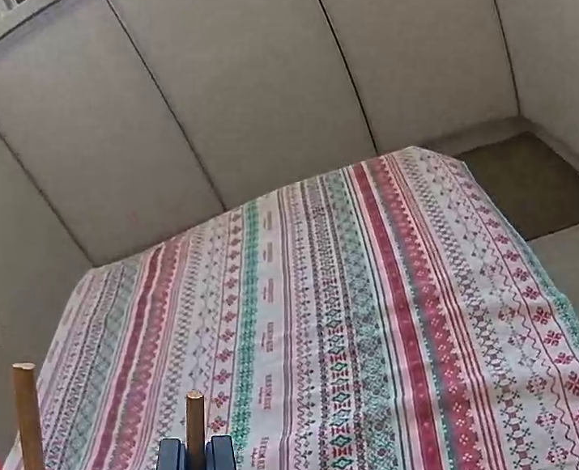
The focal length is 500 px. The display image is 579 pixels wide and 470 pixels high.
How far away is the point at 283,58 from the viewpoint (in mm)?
1063

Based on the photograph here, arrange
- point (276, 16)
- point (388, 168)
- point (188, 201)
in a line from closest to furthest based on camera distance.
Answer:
point (388, 168), point (276, 16), point (188, 201)

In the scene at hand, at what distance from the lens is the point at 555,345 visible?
371 mm

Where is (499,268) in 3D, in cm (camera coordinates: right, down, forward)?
(20.9, 2.5, 46.2)

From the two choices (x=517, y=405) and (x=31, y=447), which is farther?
(x=517, y=405)

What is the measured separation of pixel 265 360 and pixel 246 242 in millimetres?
213

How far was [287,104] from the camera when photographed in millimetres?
1123

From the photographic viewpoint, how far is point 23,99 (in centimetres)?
103.1

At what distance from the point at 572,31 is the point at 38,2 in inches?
42.16

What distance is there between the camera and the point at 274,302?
54.3 centimetres

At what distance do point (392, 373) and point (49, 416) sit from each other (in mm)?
394

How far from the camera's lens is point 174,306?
600mm

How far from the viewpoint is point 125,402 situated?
19.28 inches

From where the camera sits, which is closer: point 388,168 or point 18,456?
point 18,456

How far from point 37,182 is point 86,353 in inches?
29.18

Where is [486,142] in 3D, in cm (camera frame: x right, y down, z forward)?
(52.9, -26.0, 124.8)

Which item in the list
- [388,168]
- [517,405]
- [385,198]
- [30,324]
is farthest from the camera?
[30,324]

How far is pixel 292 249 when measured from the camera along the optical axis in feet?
1.994

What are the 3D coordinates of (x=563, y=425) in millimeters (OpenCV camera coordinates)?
(210, 127, 309)

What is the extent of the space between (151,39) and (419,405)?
93.8 cm

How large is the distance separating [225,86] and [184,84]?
92 mm

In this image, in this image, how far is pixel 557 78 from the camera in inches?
35.60

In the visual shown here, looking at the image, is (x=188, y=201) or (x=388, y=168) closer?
(x=388, y=168)
